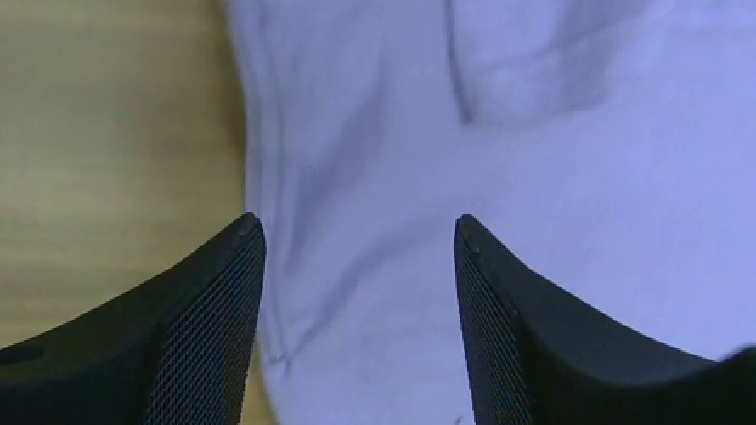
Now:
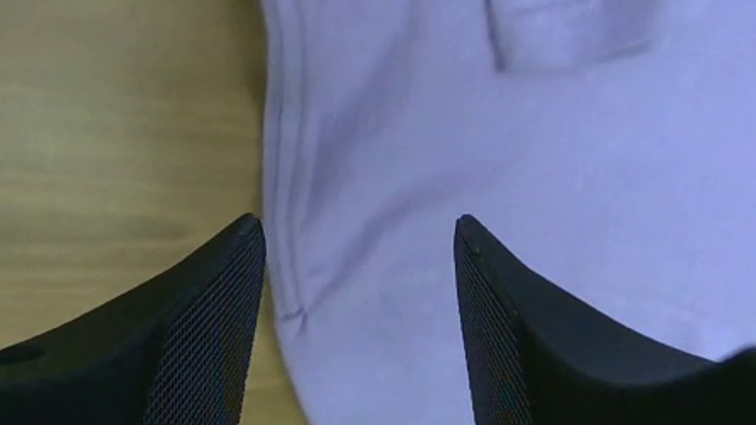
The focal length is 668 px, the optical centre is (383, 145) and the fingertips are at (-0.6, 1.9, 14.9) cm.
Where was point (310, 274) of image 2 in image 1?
[292, 320]
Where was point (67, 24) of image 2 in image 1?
[59, 93]
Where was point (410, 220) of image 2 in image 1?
[387, 265]
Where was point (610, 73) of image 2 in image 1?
[571, 123]
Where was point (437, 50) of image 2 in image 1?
[406, 105]
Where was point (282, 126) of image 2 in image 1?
[263, 179]
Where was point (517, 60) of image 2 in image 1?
[483, 112]
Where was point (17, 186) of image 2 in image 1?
[14, 244]
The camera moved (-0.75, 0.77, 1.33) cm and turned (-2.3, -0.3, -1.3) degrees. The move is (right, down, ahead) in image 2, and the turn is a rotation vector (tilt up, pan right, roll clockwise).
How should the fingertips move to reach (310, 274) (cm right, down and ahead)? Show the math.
Same point in image 1: (292, 320)
Lens distortion: small
With the camera's turn undone = (292, 320) rotated by (2.3, 0.3, 1.3) degrees = (293, 289)
Shift in x = 293 − 310 = -17 px
Pixels from centre = 293 − 383 = -90 px
Depth = (focal length × move right − pixels from centre × move ahead) / shift = (668 × (-0.75) − (-90) × 1.33) / (-17) = (-501 − (-119.7)) / (-17) = -381.3 / (-17) = 22.4 cm
Right of the camera = (x − centre x) × depth / focal length = (310 − 383) × 22.4 / 668 = -2.4 cm
Down from the camera = (y − centre y) × depth / focal length = (274 − 145) × 22.4 / 668 = 4.3 cm
From the fingertips = (right, down, depth) − fingertips = (-2.4, 4.3, 22.4) − (-0.6, 1.9, 14.9) = (-1.8, 2.4, 7.5) cm
Between the fingers? no
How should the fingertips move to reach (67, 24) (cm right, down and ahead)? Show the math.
Same point in image 1: (59, 93)
Lens distortion: small
With the camera's turn undone = (59, 93) rotated by (2.3, 0.3, 1.3) degrees = (64, 59)
Shift in y = 59 − 24 = 35 px
Pixels from centre = 59 − 145 = -86 px
Depth = (focal length × move down − pixels from centre × move ahead) / shift = (668 × 0.77 − (-86) × 1.33) / 35 = (514.36 − (-114.38)) / 35 = 628.74 / 35 = 18.0 cm
Right of the camera = (x − centre x) × depth / focal length = (67 − 383) × 18.0 / 668 = -8.5 cm
Down from the camera = (y − centre y) × depth / focal length = (24 − 145) × 18.0 / 668 = -3.3 cm
From the fingertips = (right, down, depth) − fingertips = (-8.5, -3.3, 18.0) − (-0.6, 1.9, 14.9) = (-7.9, -5.2, 3.1) cm
Between the fingers? no
